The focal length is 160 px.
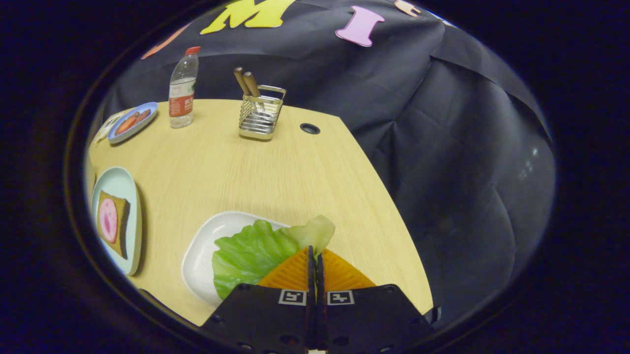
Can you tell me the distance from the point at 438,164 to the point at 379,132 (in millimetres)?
358

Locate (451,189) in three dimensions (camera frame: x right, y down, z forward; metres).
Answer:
(0.537, 0.046, 0.478)

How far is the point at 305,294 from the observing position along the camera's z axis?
0.203 feet

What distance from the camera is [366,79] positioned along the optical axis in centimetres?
53.2

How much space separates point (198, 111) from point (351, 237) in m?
0.514

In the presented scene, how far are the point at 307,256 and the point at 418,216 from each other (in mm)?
680

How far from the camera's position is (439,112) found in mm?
478

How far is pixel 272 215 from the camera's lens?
0.192 m

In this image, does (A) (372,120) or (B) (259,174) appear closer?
(B) (259,174)

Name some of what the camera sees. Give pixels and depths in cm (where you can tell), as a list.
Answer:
- pale green plate (129, 191)
- white tray (199, 255): 11.0 cm

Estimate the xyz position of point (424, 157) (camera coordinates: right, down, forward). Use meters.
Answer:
(0.458, -0.111, 0.577)

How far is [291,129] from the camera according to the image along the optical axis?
0.371m

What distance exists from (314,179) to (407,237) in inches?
8.23

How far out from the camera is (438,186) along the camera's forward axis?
528mm

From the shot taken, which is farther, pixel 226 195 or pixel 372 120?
pixel 372 120

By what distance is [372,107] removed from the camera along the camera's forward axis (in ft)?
2.109

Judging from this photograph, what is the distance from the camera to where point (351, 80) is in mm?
537
